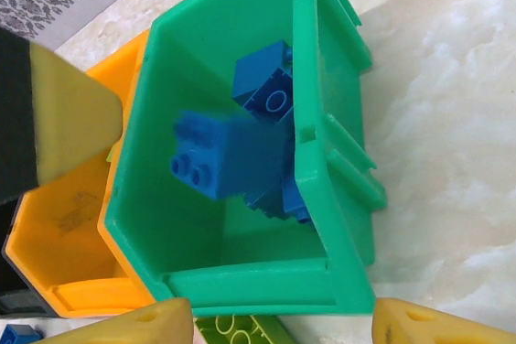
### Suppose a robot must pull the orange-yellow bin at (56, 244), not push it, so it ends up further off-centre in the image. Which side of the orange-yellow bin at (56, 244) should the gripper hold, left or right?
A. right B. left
B

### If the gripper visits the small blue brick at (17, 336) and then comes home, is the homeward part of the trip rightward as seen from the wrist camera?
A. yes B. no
A

